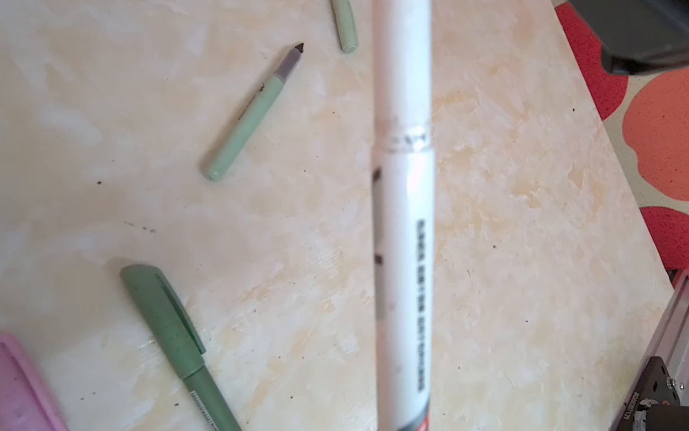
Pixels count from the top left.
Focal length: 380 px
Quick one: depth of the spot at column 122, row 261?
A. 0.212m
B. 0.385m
A
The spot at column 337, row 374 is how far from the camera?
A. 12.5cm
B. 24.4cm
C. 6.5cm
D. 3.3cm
B
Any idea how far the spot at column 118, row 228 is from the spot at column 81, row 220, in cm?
1.5cm
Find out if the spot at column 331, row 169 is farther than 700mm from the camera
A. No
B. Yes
A
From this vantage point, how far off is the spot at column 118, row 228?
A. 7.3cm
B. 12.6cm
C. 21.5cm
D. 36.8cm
C
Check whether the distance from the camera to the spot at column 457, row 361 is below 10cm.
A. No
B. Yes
A
